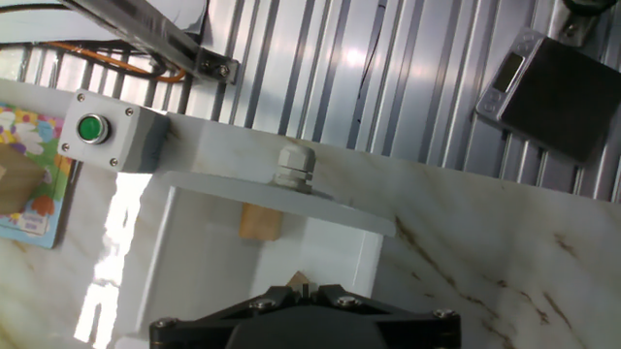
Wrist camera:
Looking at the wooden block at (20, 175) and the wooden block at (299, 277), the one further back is the wooden block at (20, 175).
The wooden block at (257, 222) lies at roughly thirty-five centimetres from the camera.
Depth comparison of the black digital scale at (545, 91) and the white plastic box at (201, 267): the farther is the black digital scale.
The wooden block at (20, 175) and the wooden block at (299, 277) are thirty-three centimetres apart.
